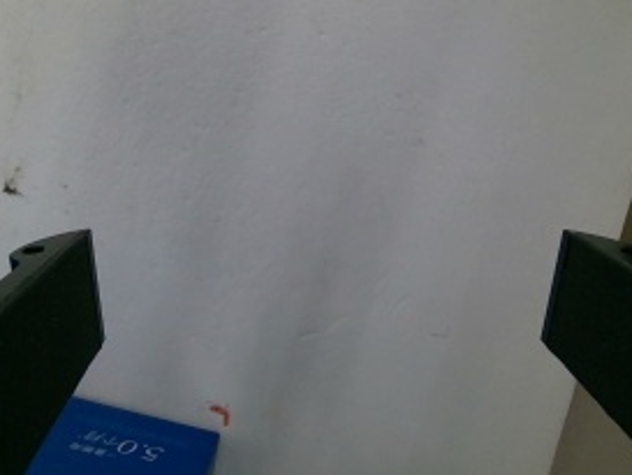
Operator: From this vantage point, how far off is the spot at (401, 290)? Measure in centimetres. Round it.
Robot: around 22 cm
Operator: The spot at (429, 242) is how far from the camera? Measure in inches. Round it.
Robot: around 8 in
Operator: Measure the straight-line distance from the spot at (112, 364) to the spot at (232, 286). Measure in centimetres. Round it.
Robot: around 7 cm
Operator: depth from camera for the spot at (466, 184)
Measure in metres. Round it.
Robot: around 0.21 m
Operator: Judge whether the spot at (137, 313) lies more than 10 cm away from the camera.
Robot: yes
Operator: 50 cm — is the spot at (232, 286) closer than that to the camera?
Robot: yes
